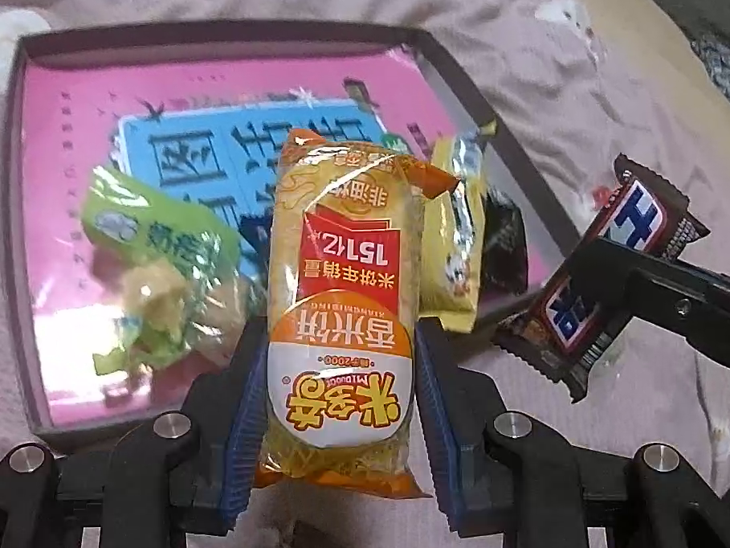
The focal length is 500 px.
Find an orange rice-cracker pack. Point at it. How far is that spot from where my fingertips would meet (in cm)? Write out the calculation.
Where the fingertips would meet: pixel (347, 333), depth: about 13.1 cm
Orange rice-cracker pack: pixel (351, 202), depth: about 12.4 cm
Forward = object depth - fingertip depth = 12.4 - 13.1 = -0.7 cm
Right of the fingertips: about 0.1 cm
Down from the fingertips: about -3.5 cm
Total distance = sqrt(forward^2 + right^2 + down^2) = sqrt((-0.7)^2 + 0.1^2 + (-3.5)^2) = 3.6 cm
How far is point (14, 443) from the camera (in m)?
0.133
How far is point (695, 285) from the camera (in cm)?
11.7
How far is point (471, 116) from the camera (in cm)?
35.5
